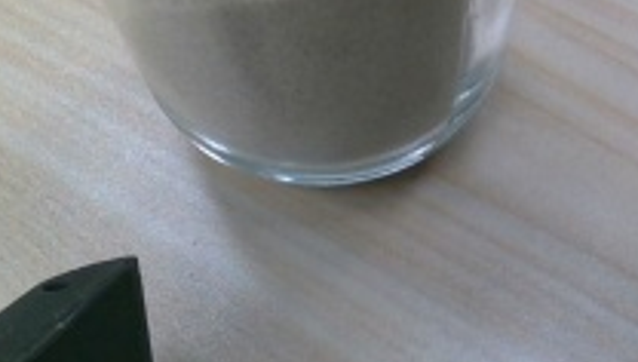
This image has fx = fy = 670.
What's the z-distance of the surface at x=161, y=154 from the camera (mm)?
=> 119 millimeters
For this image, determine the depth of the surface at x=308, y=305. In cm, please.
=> 10.1 centimeters
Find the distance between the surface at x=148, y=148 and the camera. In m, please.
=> 0.120 meters
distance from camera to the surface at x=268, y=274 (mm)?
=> 105 millimeters
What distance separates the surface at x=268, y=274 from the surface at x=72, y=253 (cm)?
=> 3.2 centimeters
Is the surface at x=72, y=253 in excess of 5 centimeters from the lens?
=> yes
